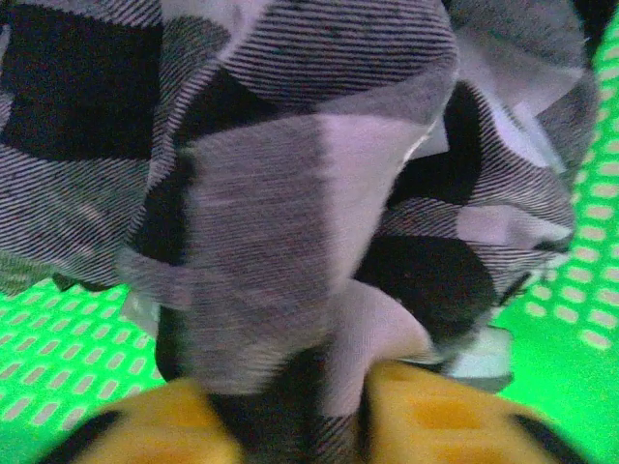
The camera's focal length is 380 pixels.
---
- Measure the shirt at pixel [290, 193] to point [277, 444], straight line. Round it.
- Around 4 centimetres.
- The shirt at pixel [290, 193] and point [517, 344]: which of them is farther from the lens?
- Point [517, 344] lies farther out.
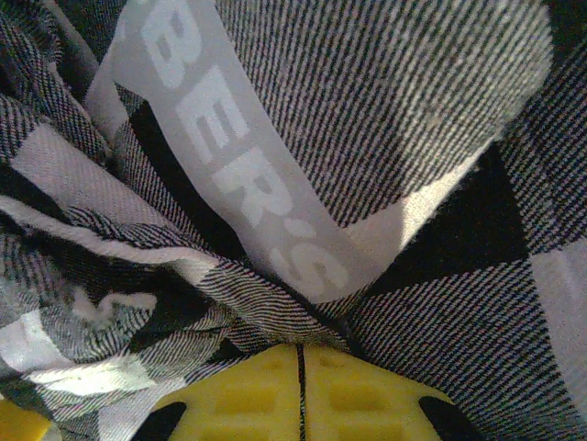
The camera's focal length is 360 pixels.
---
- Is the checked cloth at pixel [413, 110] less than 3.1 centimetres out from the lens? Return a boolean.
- False
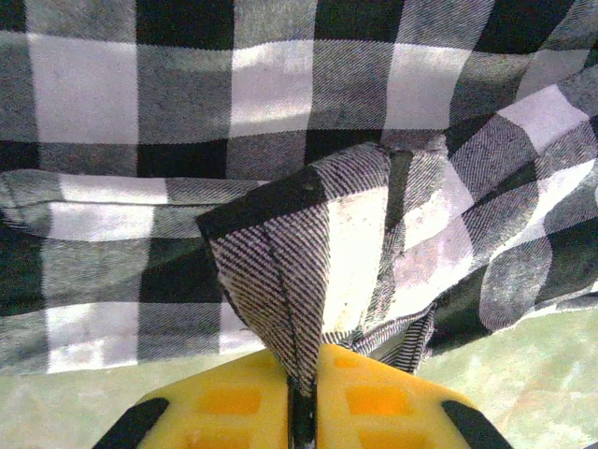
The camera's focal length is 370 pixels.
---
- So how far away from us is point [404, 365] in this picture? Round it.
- 12 centimetres.
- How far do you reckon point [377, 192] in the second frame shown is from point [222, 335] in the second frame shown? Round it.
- 6 centimetres
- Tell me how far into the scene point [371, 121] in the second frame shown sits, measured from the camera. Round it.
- I'd say 6 centimetres.
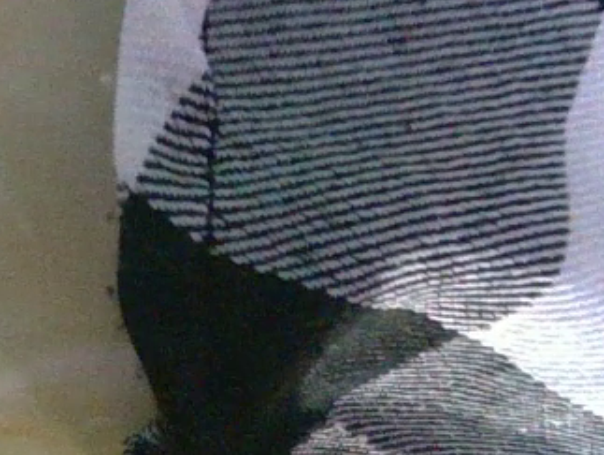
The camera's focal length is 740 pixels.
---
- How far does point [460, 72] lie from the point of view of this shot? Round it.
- I'd say 8 centimetres.
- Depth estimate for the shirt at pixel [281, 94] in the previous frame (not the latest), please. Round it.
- Its depth is about 17 centimetres.
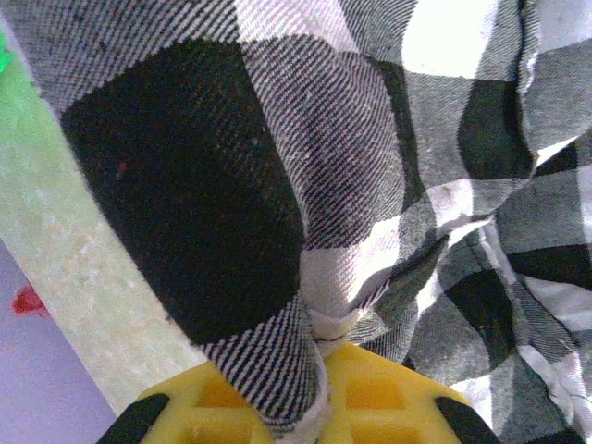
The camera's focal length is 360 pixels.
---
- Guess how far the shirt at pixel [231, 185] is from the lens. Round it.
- The shirt at pixel [231, 185] sits about 5 centimetres away.
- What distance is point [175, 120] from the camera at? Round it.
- The camera is 5 centimetres from point [175, 120].
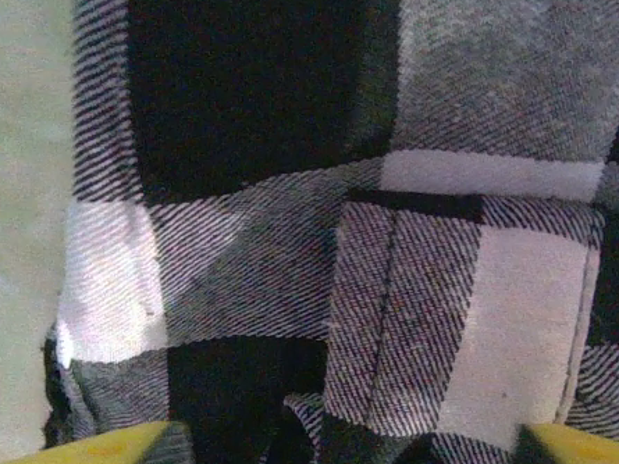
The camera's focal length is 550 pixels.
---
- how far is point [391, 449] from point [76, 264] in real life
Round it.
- Roughly 6 centimetres.
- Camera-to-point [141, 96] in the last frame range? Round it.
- Roughly 9 centimetres.
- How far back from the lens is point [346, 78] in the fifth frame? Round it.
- It's roughly 7 centimetres from the lens.
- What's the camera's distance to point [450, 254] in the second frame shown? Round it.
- Looks like 7 centimetres.
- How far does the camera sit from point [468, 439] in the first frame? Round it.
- That's 6 centimetres.
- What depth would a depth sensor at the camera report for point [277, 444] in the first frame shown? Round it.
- Around 6 centimetres.
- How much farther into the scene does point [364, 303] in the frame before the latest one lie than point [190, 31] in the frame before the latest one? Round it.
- Close to 4 centimetres.
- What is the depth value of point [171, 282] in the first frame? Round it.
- It's about 7 centimetres away.
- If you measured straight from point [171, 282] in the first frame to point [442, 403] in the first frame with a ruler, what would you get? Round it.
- It comes to 5 centimetres.
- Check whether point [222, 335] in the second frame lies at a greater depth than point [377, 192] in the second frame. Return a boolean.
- True
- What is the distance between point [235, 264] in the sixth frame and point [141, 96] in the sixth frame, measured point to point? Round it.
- Roughly 3 centimetres.
